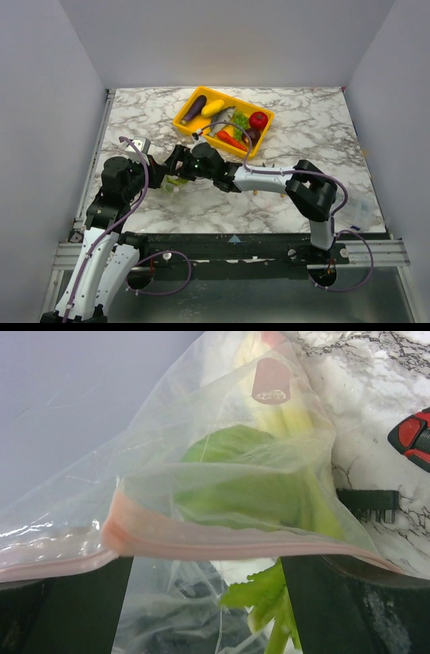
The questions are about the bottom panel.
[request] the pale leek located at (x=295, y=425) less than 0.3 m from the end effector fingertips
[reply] Yes.
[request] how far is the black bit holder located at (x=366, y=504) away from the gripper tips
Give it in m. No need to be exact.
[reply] 0.13
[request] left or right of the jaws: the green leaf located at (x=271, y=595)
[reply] right
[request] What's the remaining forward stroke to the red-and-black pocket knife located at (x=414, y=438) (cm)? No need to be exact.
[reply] 5
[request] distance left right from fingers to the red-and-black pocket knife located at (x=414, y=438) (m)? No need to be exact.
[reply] 0.13 right
